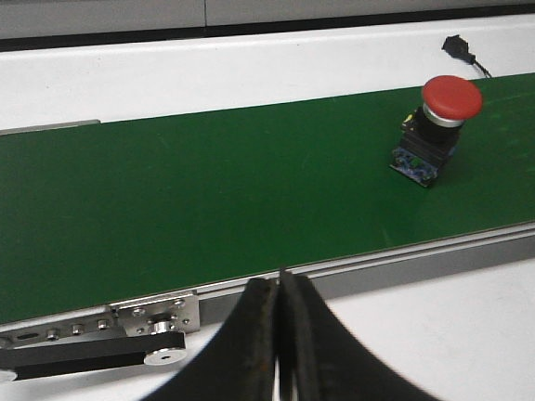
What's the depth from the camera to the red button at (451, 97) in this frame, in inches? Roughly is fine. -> 11
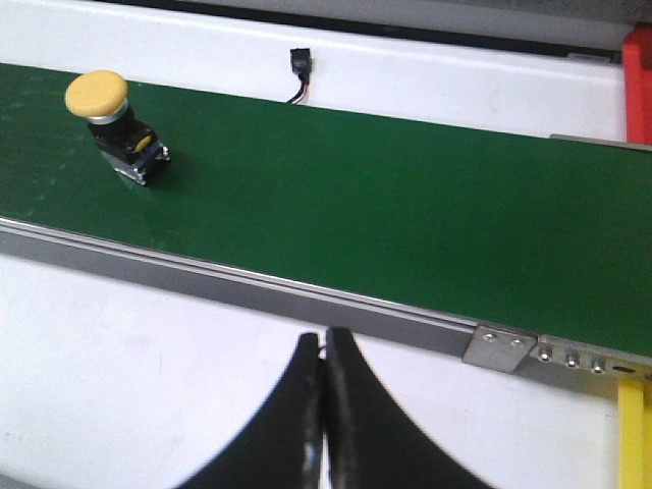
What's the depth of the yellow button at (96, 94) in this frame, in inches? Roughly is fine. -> 12
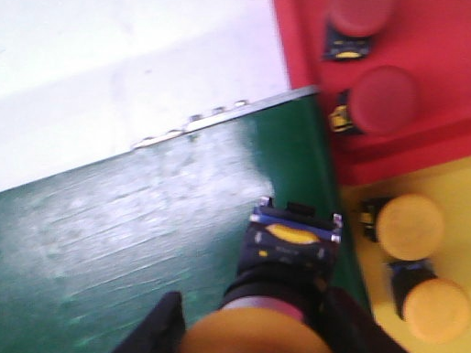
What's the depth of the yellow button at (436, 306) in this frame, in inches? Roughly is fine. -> 10
